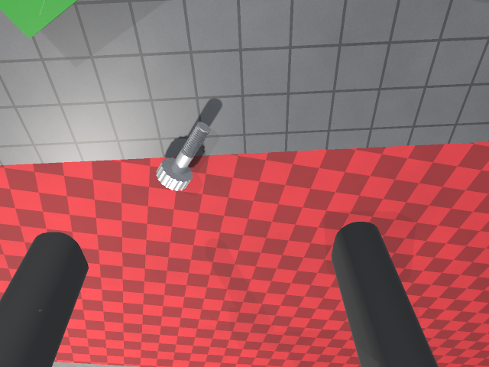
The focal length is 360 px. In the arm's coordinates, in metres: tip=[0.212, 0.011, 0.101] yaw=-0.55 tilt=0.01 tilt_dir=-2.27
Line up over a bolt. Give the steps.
Bolt: pixel (177, 168)
Where the gripper would land: (218, 98)
Error right in the image ≈ -0.024 m
Error up in the image ≈ -0.034 m
Image right, in the arm's axes = (cos(yaw), sin(yaw)) = (cos(-0.55), sin(-0.55)) = (0.853, -0.523)
Image up, in the arm's axes = (-sin(yaw), cos(yaw)) = (0.523, 0.853)
Move = error right · image right + error up · image up = -0.024 · (0.853, -0.523) + (-0.034) · (0.523, 0.853) = (-0.038, -0.016) m
Target = tip + move = (0.212, 0.011) + (-0.038, -0.016) = (0.174, -0.005) m
Distance to move = √((-0.038)² + (-0.016)²) = 0.041 m
Lined up to begin with (within 0.02 m)? 0.041 ≥ 0.02, so no
